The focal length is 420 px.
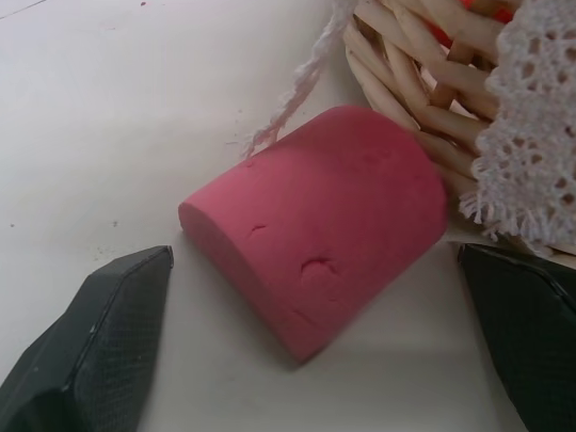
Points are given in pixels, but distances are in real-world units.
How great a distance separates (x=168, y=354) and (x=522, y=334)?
2.78 inches

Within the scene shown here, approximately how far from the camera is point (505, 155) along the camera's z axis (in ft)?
0.26

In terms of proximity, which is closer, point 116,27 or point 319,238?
point 319,238

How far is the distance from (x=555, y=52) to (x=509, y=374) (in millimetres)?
56

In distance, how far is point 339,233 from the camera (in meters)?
0.08

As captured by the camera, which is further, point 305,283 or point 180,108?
point 180,108

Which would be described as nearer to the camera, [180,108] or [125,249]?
[125,249]

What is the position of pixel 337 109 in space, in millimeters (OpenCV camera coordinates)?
(12, -26, 102)

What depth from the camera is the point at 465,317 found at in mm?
98

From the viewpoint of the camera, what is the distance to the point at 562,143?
73mm

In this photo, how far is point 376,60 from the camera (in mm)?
118

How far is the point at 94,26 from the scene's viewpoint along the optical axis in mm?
166

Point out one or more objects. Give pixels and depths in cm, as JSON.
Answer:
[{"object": "pink block", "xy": [322, 228], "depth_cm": 8.3}]

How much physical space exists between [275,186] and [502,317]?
0.05 metres

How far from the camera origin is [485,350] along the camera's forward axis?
9.4cm

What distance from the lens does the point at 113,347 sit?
64 millimetres

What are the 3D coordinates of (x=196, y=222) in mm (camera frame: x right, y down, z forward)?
(-21, 1, 94)

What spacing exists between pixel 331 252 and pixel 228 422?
40mm
